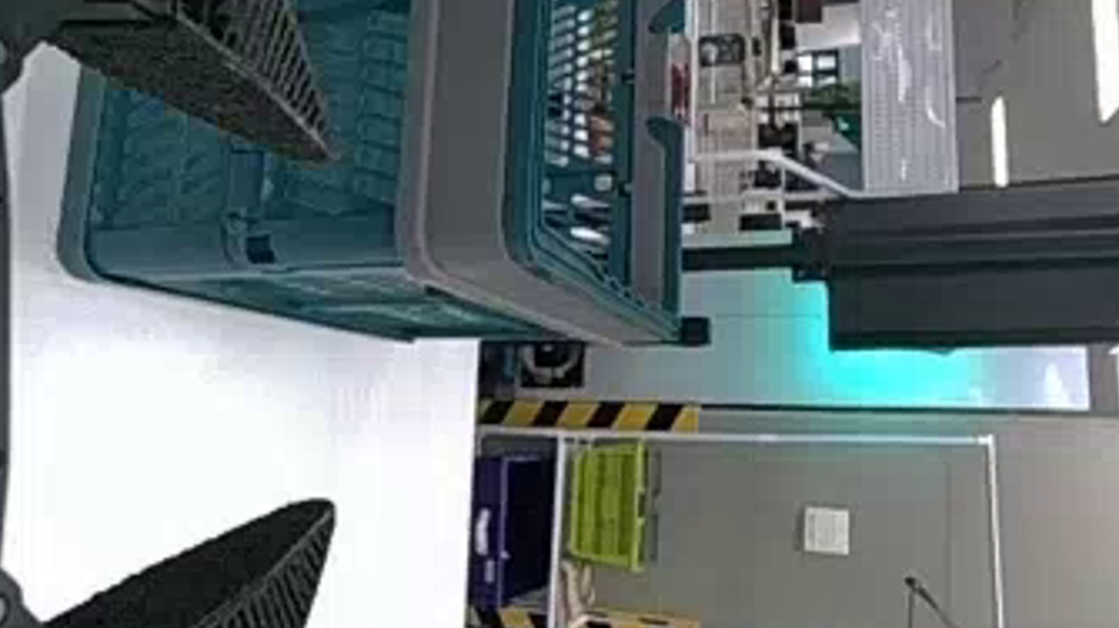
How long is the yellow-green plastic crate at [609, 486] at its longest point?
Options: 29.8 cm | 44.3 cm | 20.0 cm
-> 29.8 cm
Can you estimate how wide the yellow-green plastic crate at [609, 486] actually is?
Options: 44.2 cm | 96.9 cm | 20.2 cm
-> 20.2 cm
